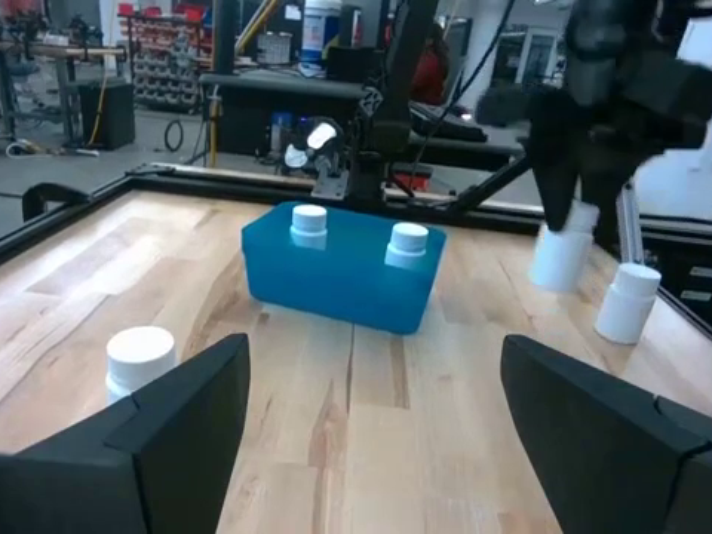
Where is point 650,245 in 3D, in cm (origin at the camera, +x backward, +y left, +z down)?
(-85.2, -51.1, -3.7)

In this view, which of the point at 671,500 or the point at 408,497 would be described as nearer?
the point at 671,500

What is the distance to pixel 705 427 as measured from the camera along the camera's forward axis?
6.6cm

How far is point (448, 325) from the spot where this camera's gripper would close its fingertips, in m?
0.393

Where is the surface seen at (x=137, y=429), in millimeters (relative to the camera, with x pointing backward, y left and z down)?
(-62, 29, 22)

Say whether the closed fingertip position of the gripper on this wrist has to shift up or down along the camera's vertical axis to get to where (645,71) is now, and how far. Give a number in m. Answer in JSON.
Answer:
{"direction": "up", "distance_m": 0.153}

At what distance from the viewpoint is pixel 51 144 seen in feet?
11.144

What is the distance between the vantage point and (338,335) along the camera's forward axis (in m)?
0.451

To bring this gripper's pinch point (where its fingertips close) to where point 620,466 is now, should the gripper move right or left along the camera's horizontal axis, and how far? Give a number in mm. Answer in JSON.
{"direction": "right", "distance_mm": 33}

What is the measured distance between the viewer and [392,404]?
1.238ft

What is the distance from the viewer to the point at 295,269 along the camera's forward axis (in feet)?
1.479

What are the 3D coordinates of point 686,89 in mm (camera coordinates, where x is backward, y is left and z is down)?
(-321, -215, -116)

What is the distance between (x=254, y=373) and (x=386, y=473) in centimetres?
13.7

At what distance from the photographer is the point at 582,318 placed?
0.546 metres

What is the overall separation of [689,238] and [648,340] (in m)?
0.452

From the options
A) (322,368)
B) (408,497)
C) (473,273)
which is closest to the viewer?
(408,497)

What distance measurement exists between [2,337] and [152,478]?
0.428 meters

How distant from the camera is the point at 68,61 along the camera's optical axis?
10.878 feet

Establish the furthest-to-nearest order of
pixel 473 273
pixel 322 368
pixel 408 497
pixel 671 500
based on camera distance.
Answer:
pixel 473 273, pixel 322 368, pixel 408 497, pixel 671 500

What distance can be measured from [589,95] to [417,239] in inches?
7.56

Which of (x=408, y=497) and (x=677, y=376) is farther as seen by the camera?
(x=677, y=376)

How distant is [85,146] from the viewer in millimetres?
3405

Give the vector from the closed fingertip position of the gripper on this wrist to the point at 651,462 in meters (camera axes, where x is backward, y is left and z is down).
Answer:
(0.045, -0.034, 0.006)

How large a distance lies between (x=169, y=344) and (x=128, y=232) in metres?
0.380

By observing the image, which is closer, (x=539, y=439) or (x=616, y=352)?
(x=539, y=439)

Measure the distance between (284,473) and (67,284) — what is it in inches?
12.74

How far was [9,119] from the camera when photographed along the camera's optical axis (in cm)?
337.3
